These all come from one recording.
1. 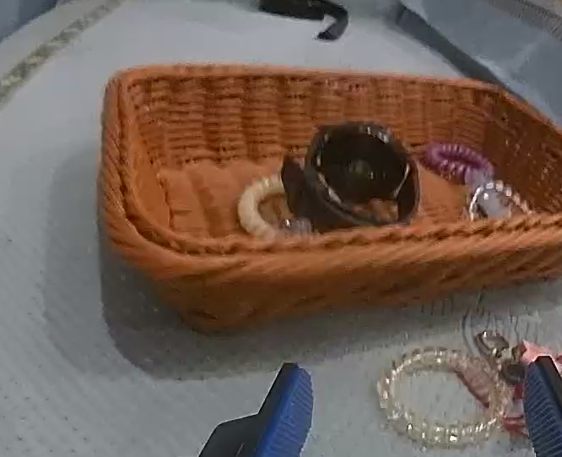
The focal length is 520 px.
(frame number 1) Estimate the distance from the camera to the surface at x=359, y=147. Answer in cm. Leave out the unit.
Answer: 25.6
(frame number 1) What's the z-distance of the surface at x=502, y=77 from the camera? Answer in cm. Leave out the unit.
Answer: 65.5
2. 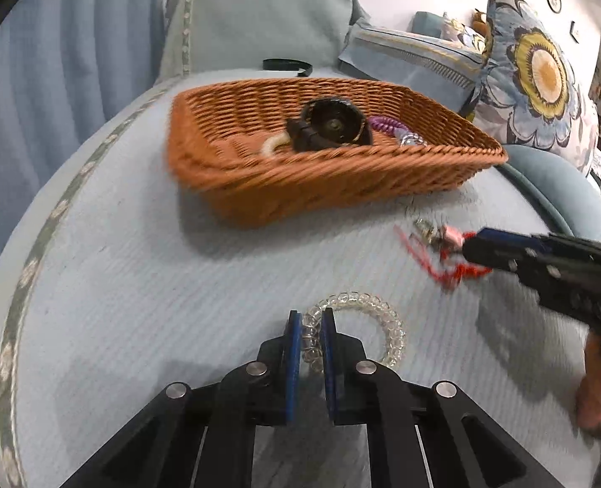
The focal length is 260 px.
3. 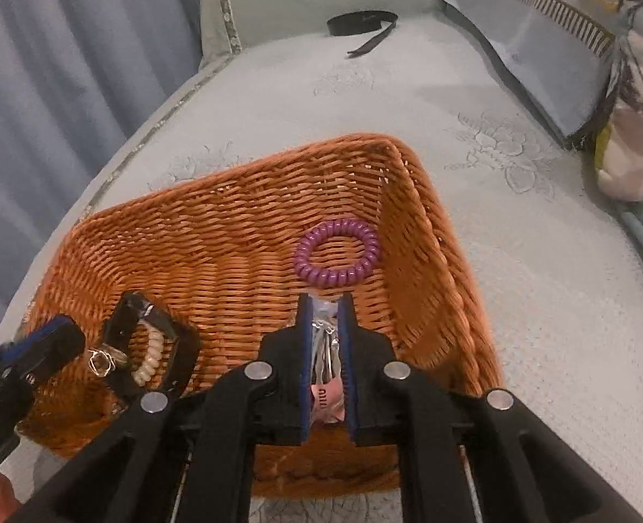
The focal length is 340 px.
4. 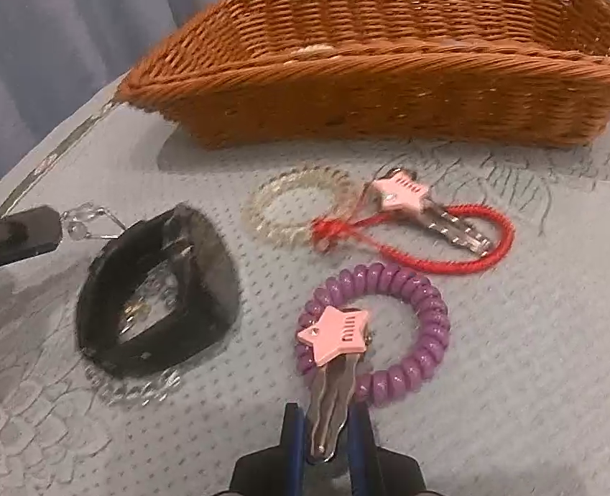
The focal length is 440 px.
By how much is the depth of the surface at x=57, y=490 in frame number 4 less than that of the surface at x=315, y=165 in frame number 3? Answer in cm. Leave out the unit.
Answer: 7.3
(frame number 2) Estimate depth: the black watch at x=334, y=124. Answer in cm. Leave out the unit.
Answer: 19.6
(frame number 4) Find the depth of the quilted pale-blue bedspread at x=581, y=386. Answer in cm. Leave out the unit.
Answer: 11.7
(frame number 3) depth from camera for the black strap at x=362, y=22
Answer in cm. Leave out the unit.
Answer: 66.0
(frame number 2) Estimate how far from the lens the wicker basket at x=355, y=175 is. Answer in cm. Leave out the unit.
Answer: 12.6
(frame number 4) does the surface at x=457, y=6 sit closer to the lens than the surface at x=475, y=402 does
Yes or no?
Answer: no
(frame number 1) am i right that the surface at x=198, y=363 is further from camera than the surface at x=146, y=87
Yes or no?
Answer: no
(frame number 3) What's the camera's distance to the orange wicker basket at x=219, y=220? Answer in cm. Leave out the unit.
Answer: 22.9
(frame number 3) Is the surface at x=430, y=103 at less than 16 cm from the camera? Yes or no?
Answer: no
